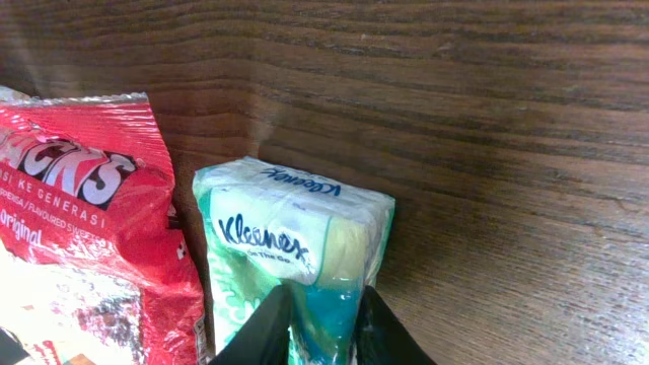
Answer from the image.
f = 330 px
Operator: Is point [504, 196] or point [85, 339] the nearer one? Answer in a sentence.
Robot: Out of point [504, 196] and point [85, 339], closest to the camera is point [504, 196].
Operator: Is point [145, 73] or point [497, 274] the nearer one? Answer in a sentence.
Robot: Out of point [145, 73] and point [497, 274], closest to the camera is point [497, 274].
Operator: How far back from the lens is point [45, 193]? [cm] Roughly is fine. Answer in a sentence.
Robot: From the lens, point [45, 193] is about 12 cm away.
